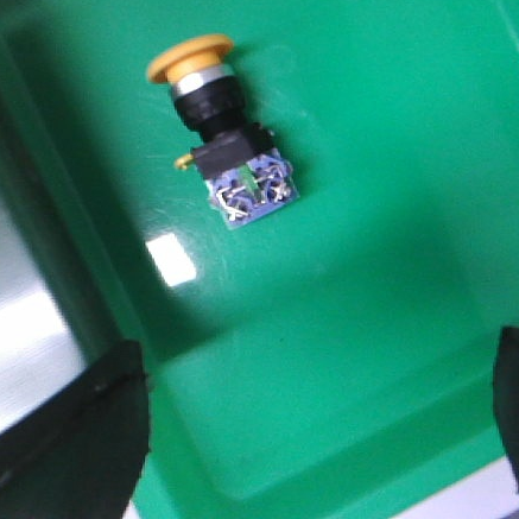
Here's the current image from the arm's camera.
Query: What's the left-right separation from the fingertips to the green tray at column 444, row 94 in cm?
Result: 6 cm to the right
Query: What's the remaining forward stroke to the green tray at column 444, row 94 in cm?
Result: 18 cm
